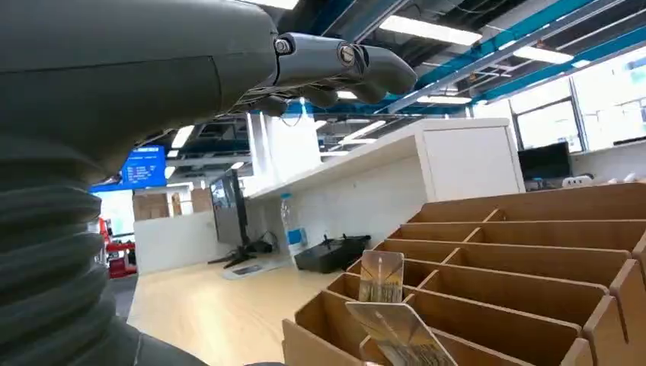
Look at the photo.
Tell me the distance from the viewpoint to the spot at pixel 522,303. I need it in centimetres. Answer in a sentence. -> The spot at pixel 522,303 sits 16 centimetres from the camera.
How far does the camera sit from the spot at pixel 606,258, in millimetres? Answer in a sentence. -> The distance from the camera to the spot at pixel 606,258 is 144 millimetres.
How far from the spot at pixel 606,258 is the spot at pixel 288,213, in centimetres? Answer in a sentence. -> The direct distance between the spot at pixel 288,213 and the spot at pixel 606,258 works out to 95 centimetres.
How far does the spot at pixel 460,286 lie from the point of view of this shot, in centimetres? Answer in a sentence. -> The camera is separated from the spot at pixel 460,286 by 20 centimetres.
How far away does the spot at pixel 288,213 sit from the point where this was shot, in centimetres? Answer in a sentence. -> The spot at pixel 288,213 sits 107 centimetres from the camera.
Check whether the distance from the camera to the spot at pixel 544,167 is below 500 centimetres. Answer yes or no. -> yes
